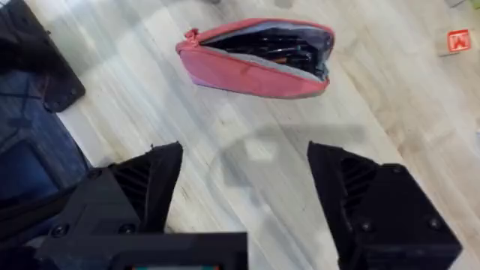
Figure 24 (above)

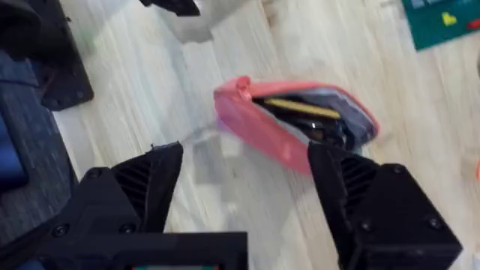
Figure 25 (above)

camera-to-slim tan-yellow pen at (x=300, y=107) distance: 15 in
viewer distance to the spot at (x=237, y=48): 16 in
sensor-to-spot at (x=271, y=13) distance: 16 in
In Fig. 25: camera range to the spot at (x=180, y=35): 16 in
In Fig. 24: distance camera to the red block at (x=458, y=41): 16 in
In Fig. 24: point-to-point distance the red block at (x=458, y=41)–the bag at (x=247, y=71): 12 in
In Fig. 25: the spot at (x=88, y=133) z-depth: 17 in
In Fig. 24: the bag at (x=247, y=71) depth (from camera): 15 in
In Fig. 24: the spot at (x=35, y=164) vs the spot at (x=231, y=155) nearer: the spot at (x=231, y=155)
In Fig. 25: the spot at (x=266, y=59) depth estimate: 16 in
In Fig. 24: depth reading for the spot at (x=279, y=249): 19 in
